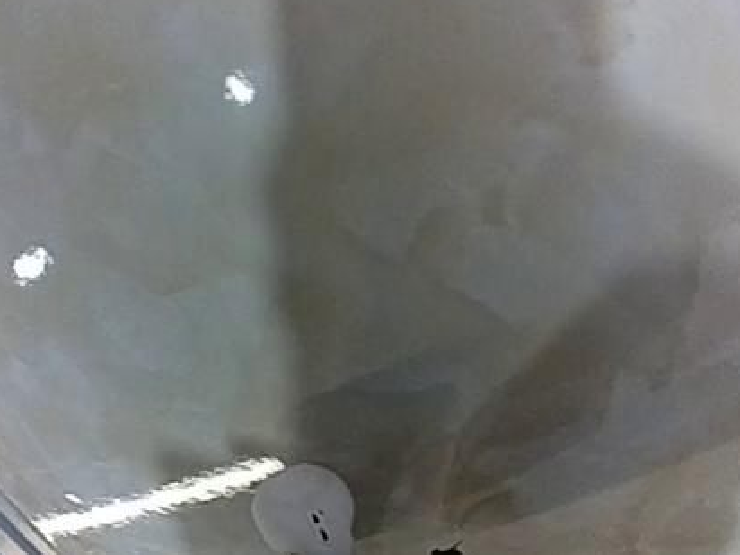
Input: what's the gap in depth from the point at x=706, y=193 to the point at x=112, y=361
Use inches. Digits only.
Output: 1.4
Input: Distance from camera to the point at x=502, y=200: does it exceed 1in?
Output: yes
Input: please estimate depth for the point at x=243, y=546
Use inches. Digits only.
Output: 4.6
